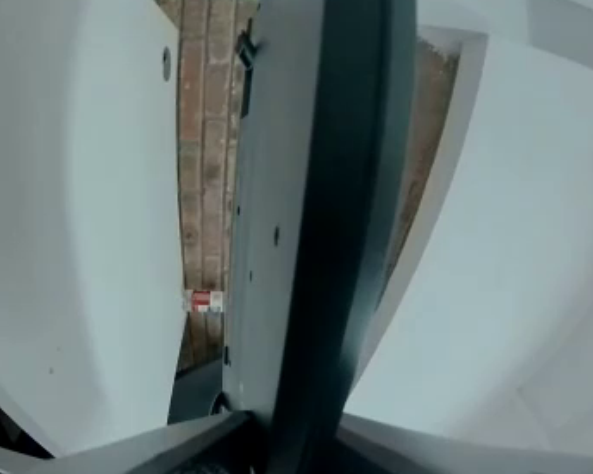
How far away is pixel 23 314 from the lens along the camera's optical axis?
124mm

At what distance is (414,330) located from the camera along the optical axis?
86.0cm

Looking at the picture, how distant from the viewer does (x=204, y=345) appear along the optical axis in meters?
0.919

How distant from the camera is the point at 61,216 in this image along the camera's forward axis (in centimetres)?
18.1

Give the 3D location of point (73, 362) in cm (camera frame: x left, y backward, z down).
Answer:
(21.9, -17.9, 11.6)

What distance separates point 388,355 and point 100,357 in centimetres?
94.9

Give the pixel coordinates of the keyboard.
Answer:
(309, 162)

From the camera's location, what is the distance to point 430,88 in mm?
706

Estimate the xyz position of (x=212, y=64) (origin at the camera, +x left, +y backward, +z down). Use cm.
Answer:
(18.8, -57.8, -42.8)

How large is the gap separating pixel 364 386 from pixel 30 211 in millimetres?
1177

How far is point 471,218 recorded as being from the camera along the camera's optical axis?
0.691m

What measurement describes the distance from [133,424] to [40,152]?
41.1cm

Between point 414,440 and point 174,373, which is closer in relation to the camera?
point 414,440

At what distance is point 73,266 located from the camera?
0.653ft

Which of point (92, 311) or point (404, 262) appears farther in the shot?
point (404, 262)

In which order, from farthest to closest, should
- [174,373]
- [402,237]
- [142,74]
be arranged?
[402,237] → [174,373] → [142,74]

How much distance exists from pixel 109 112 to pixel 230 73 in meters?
0.419

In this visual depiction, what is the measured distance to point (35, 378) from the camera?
123 millimetres
